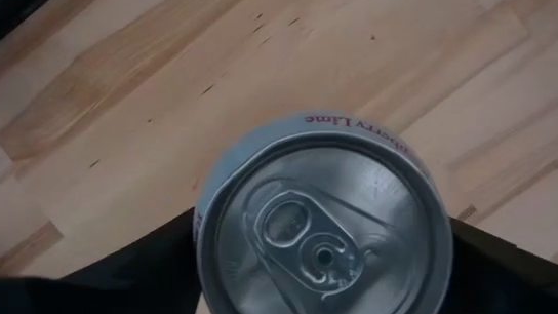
How much distance separates the camera from the point at (411, 101)?
The range from the camera to the point at (411, 101) is 18.0 cm.

Checking: how far is the point at (550, 92) from my camera right now?
From the lens, the point at (550, 92) is about 17.9 cm away.

distance from the point at (93, 164) to the point at (550, 92)?
Going straight from the point at (93, 164) to the point at (550, 92) covers 25.5 cm.

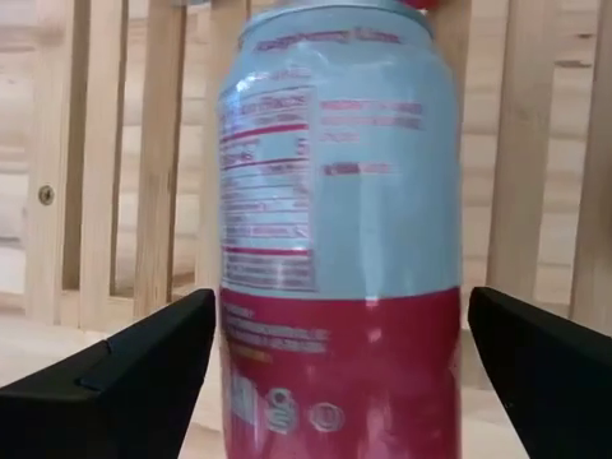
How much distance separates the camera from the point at (408, 362)?
The range from the camera to the point at (408, 362) is 7.8 cm.

Checking: how far is the point at (172, 190) from my camera right now?
From the lens, the point at (172, 190) is about 16.4 cm away.

distance from the point at (158, 196) to the point at (439, 96)?
Going straight from the point at (158, 196) to the point at (439, 96) covers 11.9 cm.

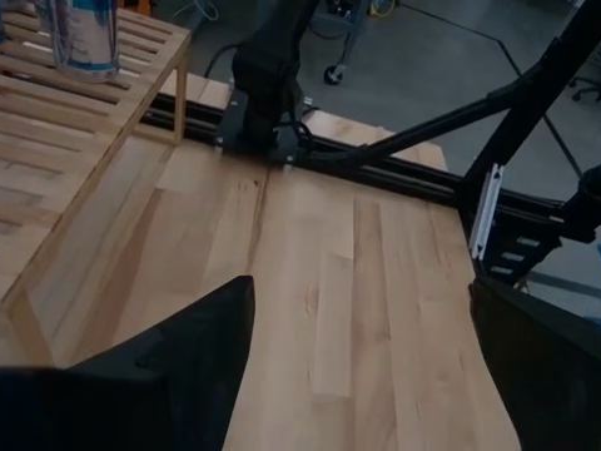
How much distance separates the camera from the point at (372, 219)?
The range from the camera to the point at (372, 219) is 62.1 cm.

Checking: how far is the point at (5, 357) from my camera right now?
From the lens, the point at (5, 357) is about 37.4 cm away.

distance from the point at (594, 100) to the point at (372, 219)?
Going straight from the point at (594, 100) to the point at (372, 219) covers 482.1 cm.

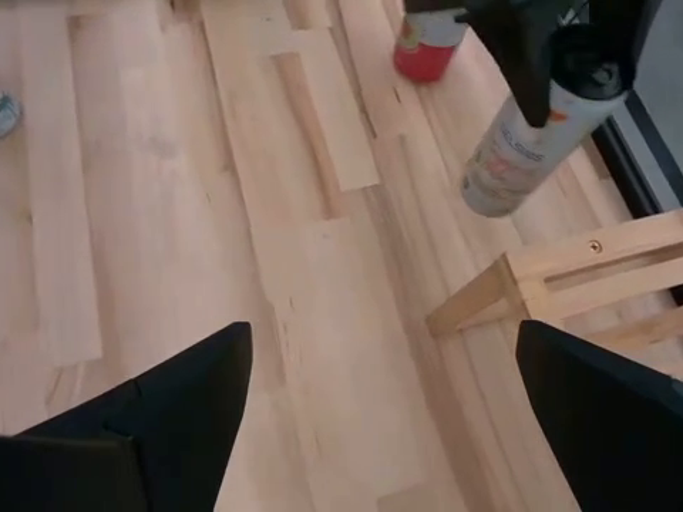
How much distance separates the camera from the point at (140, 387)?
The range from the camera to the point at (140, 387) is 7.1 cm.

Checking: how far is the point at (295, 295) from my camera right now?
From the lens, the point at (295, 295) is about 40.8 cm away.

distance from the point at (238, 206) to the point at (295, 295)?
Going straight from the point at (238, 206) to the point at (295, 295) covers 10.0 cm.

